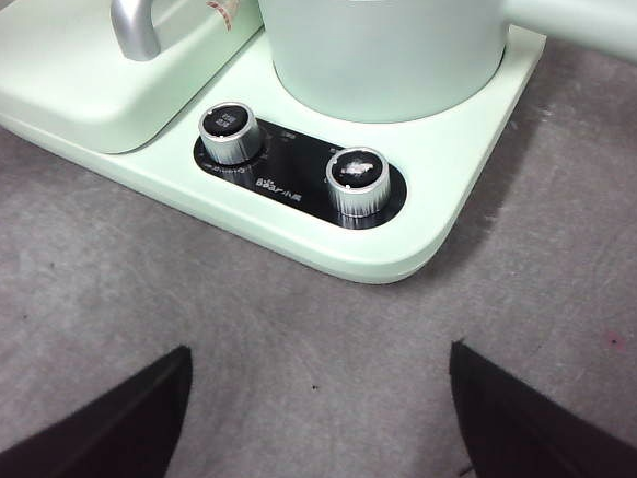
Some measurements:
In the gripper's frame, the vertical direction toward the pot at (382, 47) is up.
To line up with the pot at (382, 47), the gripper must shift right.
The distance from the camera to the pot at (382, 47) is 254 millimetres.
